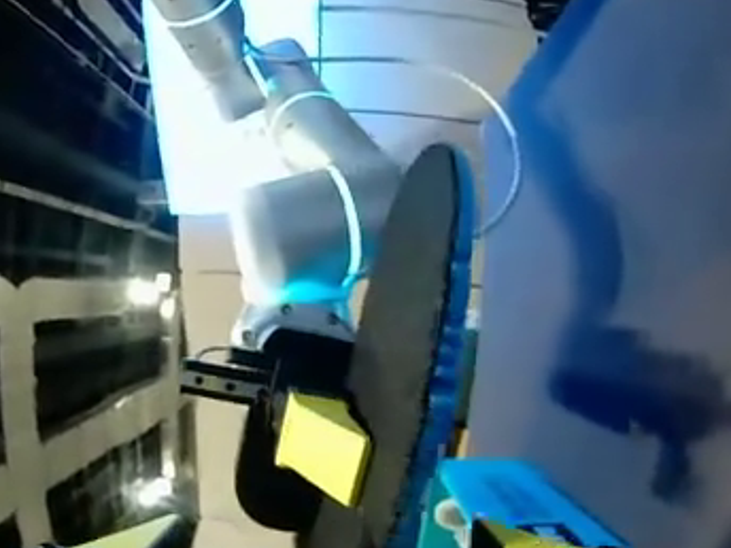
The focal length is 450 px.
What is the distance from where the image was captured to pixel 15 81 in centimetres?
305.9

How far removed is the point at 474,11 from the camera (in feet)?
6.755

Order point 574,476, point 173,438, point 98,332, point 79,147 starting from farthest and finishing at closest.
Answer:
point 173,438 > point 98,332 > point 79,147 > point 574,476

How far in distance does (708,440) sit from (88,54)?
18.704ft

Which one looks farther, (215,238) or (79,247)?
(79,247)

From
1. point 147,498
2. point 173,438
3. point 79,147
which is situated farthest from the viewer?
point 173,438

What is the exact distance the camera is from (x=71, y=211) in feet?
13.093

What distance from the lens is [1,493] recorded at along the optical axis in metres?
2.733

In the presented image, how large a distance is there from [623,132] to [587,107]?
0.097 meters

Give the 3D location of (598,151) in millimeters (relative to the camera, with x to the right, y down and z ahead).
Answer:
(272, -153, 467)

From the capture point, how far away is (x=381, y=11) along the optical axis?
6.737 ft

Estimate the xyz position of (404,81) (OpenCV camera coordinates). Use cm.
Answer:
(20.3, -95.7, 208.0)

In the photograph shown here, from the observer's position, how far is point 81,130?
405.8cm

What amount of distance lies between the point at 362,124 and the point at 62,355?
384.4cm

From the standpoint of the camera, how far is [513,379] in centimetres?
69.2

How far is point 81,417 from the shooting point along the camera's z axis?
3998 mm

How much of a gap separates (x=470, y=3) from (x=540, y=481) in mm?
2349

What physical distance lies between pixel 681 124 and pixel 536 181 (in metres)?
0.349

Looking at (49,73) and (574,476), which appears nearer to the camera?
(574,476)

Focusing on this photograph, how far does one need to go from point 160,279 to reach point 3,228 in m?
2.527

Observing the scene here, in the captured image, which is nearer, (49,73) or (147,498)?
(49,73)

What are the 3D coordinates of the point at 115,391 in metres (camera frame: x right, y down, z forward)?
(-2.945, 1.304, 4.582)

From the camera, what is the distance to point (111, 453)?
4392 millimetres
